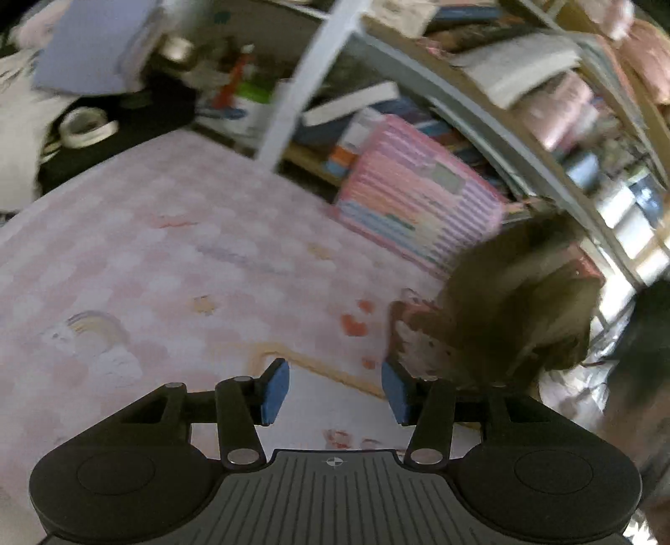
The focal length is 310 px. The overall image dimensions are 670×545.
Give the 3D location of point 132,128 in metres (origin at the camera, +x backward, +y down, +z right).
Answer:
(-0.359, -0.248, -0.313)

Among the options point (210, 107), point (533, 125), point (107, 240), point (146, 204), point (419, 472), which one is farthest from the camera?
point (210, 107)

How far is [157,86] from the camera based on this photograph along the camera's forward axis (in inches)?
16.46

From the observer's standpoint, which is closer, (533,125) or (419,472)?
(419,472)

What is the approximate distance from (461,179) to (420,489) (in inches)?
22.86

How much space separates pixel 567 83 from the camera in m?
0.343

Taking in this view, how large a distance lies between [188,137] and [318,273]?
36.4cm

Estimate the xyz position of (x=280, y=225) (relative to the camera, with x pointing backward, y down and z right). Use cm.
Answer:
(-43.5, -9.1, -7.9)

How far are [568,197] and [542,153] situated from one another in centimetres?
20.8

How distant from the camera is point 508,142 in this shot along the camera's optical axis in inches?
20.92

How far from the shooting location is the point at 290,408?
0.258 m

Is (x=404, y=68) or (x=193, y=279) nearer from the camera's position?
(x=193, y=279)

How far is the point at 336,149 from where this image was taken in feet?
1.709

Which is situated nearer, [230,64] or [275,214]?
[275,214]

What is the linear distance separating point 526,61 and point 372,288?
0.465 metres

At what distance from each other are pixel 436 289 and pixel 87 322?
0.521 meters

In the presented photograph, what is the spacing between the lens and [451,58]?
404 mm

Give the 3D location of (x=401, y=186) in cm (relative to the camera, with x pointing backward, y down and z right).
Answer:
(-51.8, -18.0, 11.5)

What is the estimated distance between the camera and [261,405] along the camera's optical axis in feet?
0.317

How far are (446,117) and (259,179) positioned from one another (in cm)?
35.0

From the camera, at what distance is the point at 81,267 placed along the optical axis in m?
0.227

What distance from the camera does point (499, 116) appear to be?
425 millimetres

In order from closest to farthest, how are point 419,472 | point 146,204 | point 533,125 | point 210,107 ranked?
point 419,472 < point 146,204 < point 533,125 < point 210,107
